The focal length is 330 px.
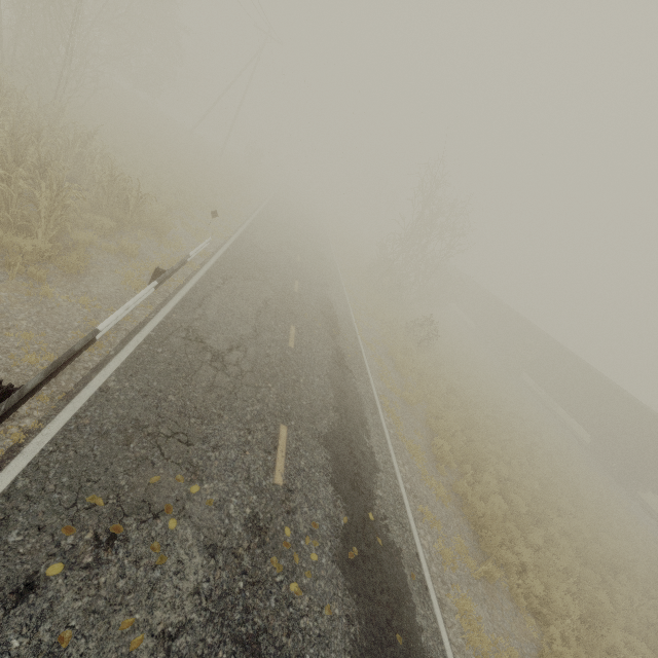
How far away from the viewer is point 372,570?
5953 mm

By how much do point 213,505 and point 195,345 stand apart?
3.98m

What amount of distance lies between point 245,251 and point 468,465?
1294cm

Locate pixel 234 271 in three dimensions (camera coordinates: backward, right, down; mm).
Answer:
(-13000, -3717, -2255)

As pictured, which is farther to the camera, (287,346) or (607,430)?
(607,430)

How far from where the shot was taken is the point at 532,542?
33.5 feet

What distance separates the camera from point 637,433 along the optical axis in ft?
71.5

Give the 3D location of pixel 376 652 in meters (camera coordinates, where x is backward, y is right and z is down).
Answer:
(-4.88, 0.71, 4.79)

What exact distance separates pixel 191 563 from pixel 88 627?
1163 millimetres

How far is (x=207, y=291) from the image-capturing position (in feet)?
34.5

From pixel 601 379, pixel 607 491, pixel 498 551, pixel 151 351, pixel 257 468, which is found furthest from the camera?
pixel 601 379

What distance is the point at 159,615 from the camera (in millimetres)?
3781

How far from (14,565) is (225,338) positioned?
594 cm

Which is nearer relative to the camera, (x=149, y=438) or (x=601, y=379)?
(x=149, y=438)

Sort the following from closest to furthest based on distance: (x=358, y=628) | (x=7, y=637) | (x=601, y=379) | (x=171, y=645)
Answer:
(x=7, y=637)
(x=171, y=645)
(x=358, y=628)
(x=601, y=379)

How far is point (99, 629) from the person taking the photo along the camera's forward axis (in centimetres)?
344

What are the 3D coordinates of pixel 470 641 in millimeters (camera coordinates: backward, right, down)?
(-6234, 2679, 5913)

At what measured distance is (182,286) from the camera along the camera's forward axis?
10016 mm

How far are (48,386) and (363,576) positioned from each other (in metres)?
6.19

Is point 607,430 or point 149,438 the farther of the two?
point 607,430

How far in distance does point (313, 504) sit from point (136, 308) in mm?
6160

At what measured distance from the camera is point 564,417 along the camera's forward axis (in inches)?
1190

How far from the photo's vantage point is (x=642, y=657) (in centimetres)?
909
